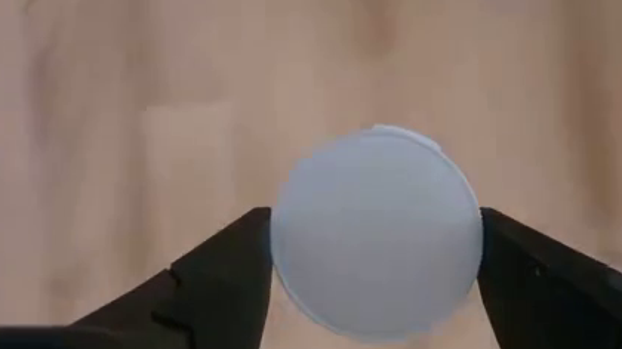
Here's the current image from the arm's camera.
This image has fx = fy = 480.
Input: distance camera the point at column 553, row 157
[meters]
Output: Around 0.278 meters
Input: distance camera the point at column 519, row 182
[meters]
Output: Around 0.275 meters
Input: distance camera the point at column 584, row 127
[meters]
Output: Around 0.281 meters
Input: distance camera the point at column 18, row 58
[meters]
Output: Around 0.231 meters
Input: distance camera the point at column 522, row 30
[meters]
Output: Around 0.274 meters
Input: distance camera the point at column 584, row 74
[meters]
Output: Around 0.281 meters
